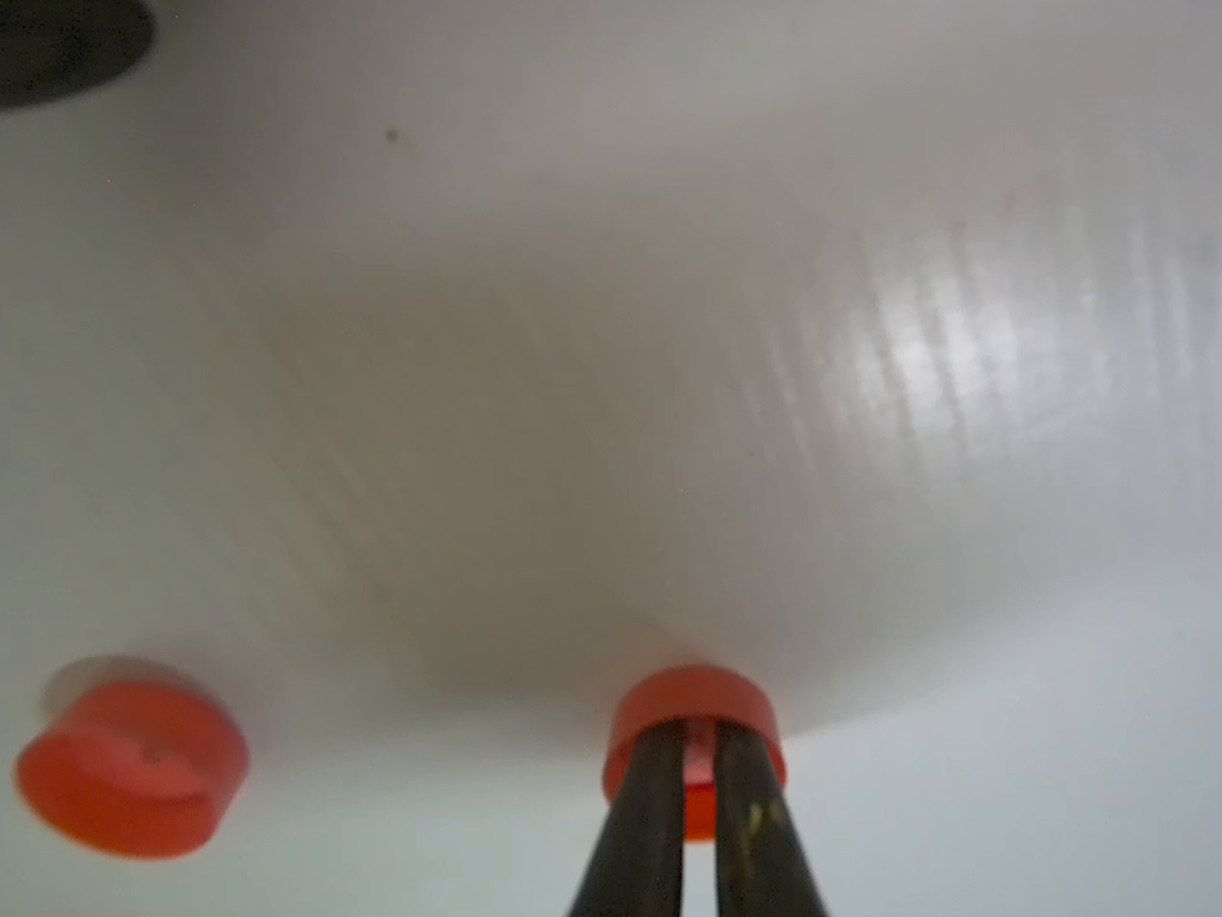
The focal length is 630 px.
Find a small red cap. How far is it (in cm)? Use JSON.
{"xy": [129, 775], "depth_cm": 9.1}
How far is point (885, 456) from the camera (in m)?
0.078
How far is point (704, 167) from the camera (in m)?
0.064
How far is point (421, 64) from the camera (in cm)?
6.0
